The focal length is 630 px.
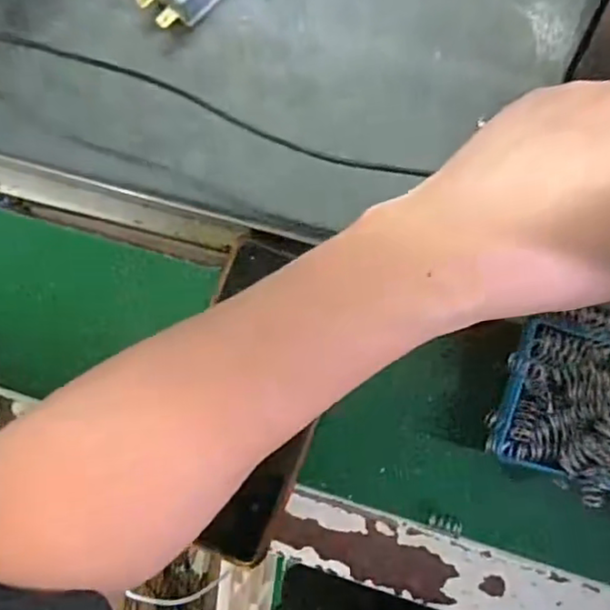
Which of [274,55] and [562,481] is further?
[274,55]

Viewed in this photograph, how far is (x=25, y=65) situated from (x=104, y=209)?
8.0 centimetres

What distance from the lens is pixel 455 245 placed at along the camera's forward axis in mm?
206

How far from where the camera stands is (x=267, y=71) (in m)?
0.324

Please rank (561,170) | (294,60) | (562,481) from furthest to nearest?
(294,60) → (562,481) → (561,170)

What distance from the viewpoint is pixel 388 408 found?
33.3 centimetres

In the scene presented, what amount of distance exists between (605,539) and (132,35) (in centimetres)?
35.2

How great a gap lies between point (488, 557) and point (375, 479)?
0.071 m

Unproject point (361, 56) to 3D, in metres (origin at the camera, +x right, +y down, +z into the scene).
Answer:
(0.028, -0.120, 0.315)

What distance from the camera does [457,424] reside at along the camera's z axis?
0.324 meters

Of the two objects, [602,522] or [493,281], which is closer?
[493,281]

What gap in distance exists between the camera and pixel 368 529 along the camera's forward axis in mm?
326

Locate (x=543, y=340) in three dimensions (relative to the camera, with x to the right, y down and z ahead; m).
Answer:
(0.112, 0.017, 0.289)

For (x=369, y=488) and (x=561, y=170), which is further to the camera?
(x=369, y=488)

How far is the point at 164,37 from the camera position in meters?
0.333

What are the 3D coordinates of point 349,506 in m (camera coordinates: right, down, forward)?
(0.024, 0.108, 0.329)

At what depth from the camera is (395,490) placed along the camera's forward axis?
13.15 inches

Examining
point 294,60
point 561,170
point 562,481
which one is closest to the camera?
point 561,170

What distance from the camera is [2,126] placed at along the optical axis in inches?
13.80

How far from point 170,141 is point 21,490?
0.603 ft

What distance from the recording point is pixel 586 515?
31.1 cm

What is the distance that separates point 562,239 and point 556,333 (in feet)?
0.342

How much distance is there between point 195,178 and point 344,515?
0.627ft
